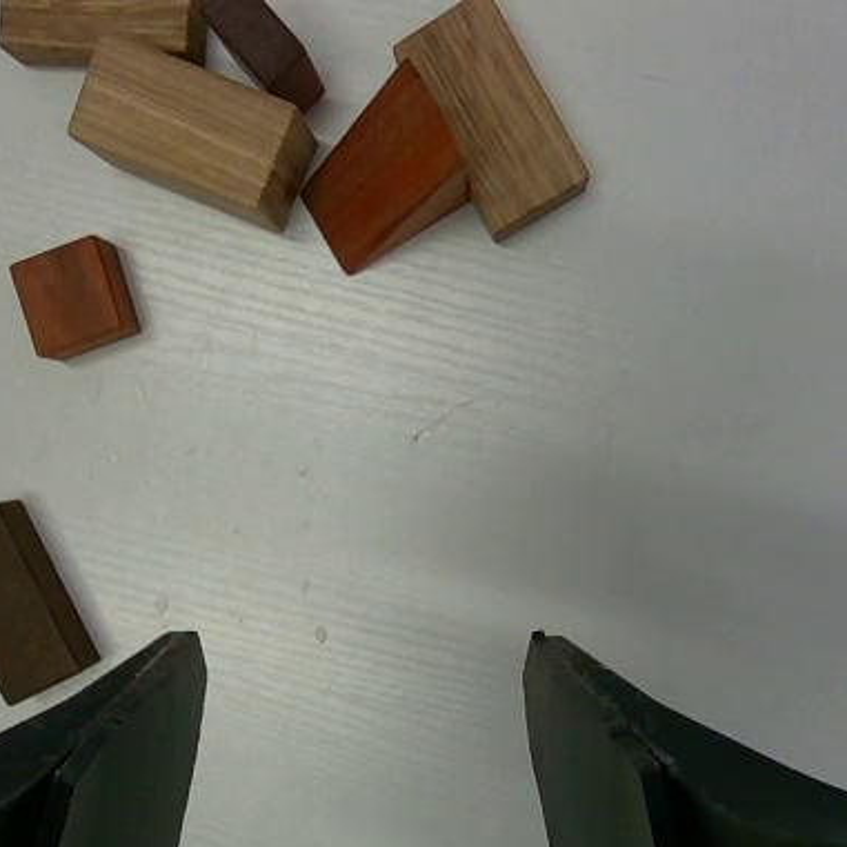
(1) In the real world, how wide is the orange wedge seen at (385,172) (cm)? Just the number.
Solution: 3.3
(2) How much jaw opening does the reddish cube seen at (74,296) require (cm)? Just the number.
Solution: 3.3
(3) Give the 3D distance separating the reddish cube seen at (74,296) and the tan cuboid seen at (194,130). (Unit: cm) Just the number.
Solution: 6.1
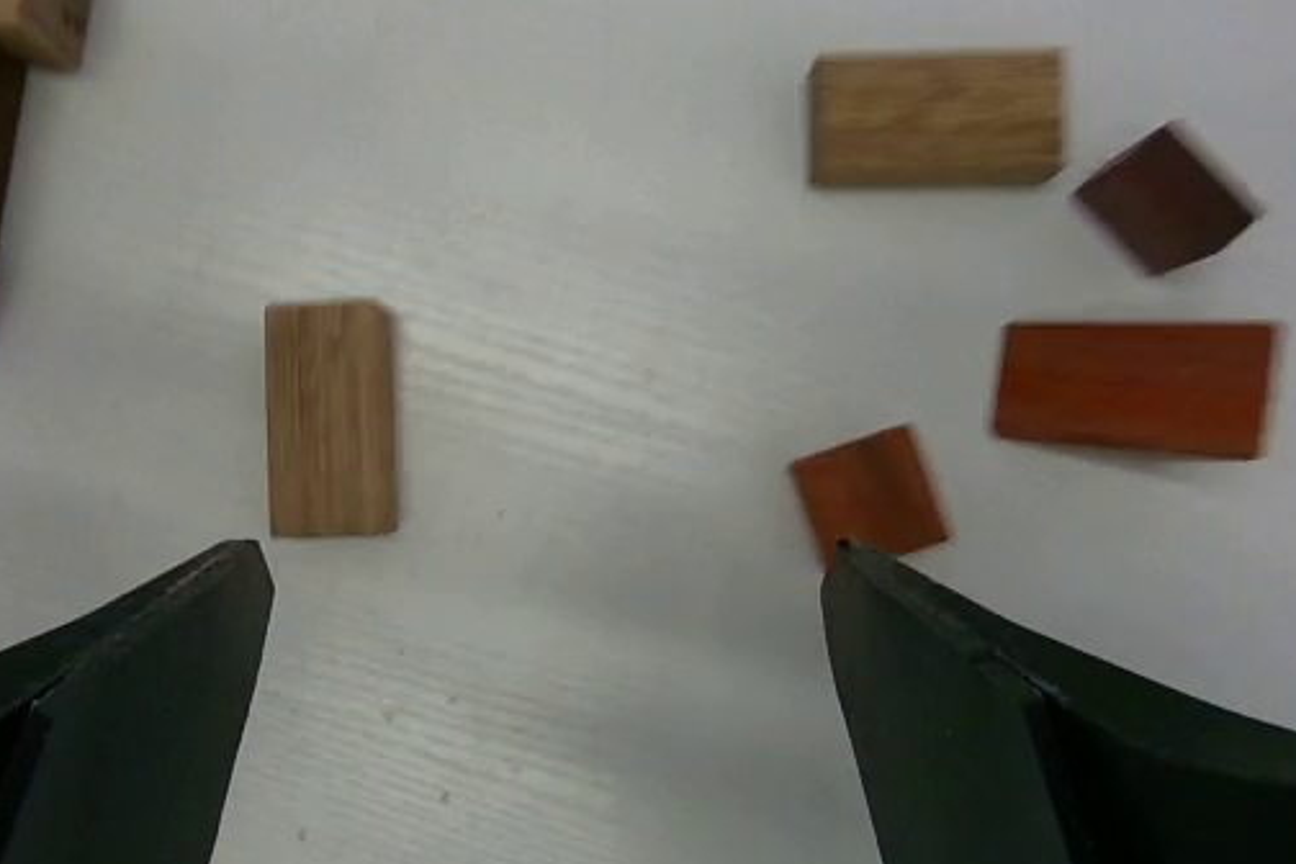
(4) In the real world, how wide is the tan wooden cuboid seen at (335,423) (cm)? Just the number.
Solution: 3.2
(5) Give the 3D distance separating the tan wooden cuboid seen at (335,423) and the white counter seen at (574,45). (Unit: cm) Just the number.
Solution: 11.8
